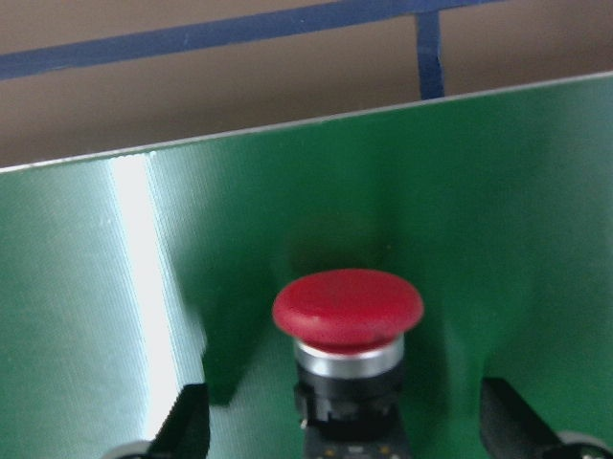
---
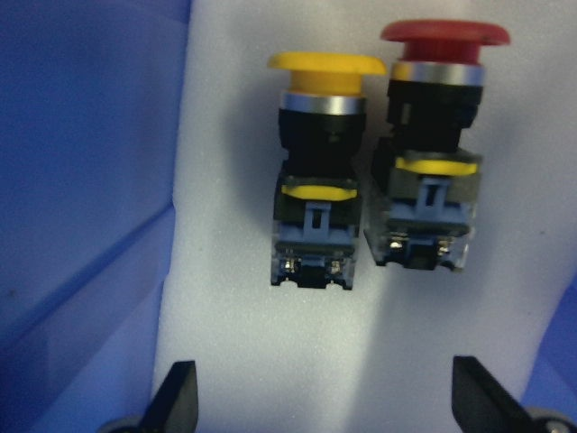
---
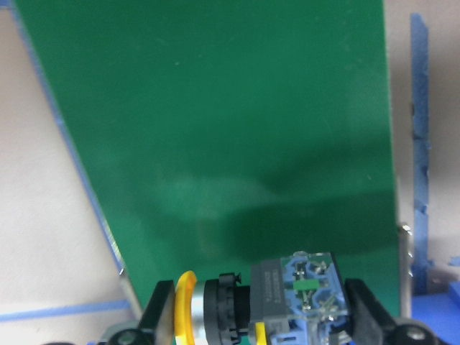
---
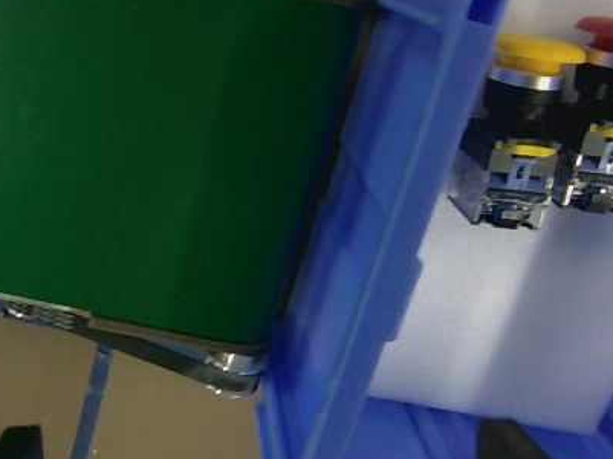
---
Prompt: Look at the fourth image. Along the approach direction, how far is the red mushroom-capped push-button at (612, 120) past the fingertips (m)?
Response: 0.143

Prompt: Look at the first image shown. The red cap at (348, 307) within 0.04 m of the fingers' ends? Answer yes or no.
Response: no

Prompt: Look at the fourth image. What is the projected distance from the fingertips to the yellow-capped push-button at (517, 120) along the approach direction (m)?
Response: 0.145

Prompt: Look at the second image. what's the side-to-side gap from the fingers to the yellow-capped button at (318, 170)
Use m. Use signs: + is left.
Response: +0.002

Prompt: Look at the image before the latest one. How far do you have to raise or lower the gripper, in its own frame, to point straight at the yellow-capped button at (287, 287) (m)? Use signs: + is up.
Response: +0.011

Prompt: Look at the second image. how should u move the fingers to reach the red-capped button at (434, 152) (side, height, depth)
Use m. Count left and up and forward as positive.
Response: -0.036, +0.082, -0.012

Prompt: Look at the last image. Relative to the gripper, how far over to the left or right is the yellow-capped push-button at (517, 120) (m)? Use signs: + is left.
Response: -0.121

